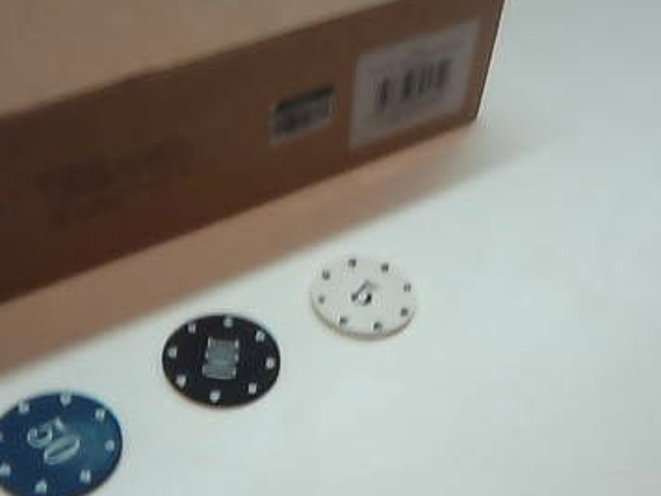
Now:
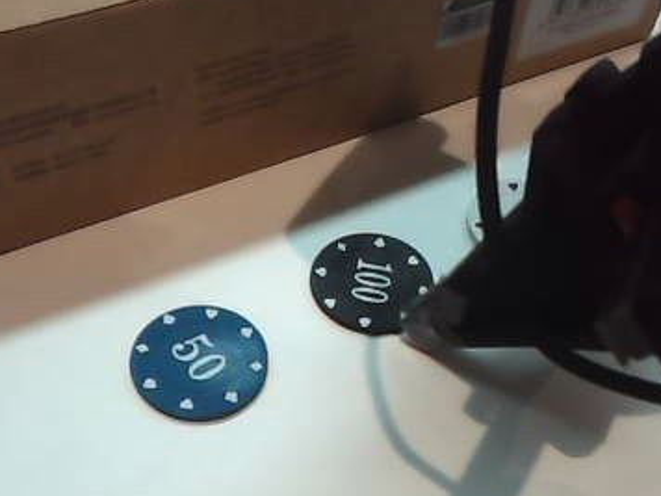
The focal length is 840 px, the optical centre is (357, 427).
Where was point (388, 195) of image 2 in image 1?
[235, 278]
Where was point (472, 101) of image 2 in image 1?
[307, 189]
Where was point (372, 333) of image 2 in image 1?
[222, 406]
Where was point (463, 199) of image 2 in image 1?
[305, 277]
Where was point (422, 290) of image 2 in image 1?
[269, 364]
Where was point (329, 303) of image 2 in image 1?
[180, 382]
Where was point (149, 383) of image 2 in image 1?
[4, 470]
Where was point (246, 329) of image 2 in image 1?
[99, 412]
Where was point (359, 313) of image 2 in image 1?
[209, 388]
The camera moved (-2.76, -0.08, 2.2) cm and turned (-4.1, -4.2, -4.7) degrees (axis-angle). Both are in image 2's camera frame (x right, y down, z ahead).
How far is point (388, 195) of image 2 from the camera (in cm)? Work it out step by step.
In image 1: (235, 278)
Lens distortion: small
Corrected for the turn = (235, 278) rotated by (4.1, 4.2, 4.7) degrees = (311, 209)
Parallax in x = 311 - 388 = -77 px
Pixels from centre = 311 - 357 = -46 px
Depth = (focal length × move right - pixels from centre × move ahead) / parallax = (840 × (-2.76) - (-46) × 2.2) / (-77) = (-2318.4 - (-101.2)) / (-77) = -2217.2 / (-77) = 28.8 cm
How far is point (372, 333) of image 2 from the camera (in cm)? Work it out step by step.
In image 1: (222, 406)
Lens distortion: small
Corrected for the turn = (222, 406) rotated by (4.1, 4.2, 4.7) degrees = (289, 338)
Parallax in x = 289 - 372 = -83 px
Pixels from centre = 289 - 357 = -68 px
Depth = (focal length × move right - pixels from centre × move ahead) / parallax = (840 × (-2.76) - (-68) × 2.2) / (-83) = (-2318.4 - (-149.6)) / (-83) = -2168.8 / (-83) = 26.1 cm
